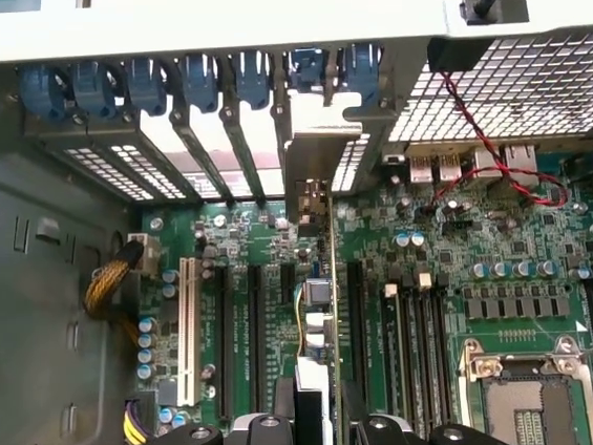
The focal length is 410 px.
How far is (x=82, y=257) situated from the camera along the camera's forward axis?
208 mm

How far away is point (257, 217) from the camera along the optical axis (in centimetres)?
26.7

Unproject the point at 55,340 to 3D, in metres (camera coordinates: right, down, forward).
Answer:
(-0.110, 0.054, 0.181)

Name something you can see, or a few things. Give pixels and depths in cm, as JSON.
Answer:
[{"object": "CPU socket", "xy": [521, 401], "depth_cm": 23.8}, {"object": "gpu", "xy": [311, 401], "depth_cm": 11.3}, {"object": "motherboard", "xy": [473, 284], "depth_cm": 25.5}]

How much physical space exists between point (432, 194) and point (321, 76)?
136mm

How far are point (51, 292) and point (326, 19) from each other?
0.527 feet

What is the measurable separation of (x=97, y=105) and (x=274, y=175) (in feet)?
0.42

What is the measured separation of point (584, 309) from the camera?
0.25m

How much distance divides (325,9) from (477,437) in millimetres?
122

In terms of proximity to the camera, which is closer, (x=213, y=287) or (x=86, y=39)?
(x=86, y=39)

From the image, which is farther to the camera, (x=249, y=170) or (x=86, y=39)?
(x=249, y=170)

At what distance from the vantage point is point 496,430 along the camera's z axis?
0.23 meters

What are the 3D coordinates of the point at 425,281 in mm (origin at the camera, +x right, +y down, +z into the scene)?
(74, 34, 238)

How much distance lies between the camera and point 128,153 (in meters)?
0.19

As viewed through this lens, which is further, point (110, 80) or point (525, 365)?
point (525, 365)

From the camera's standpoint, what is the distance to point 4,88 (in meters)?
0.15

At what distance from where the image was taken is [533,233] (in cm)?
26.1

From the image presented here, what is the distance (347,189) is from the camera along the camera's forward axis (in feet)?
0.83
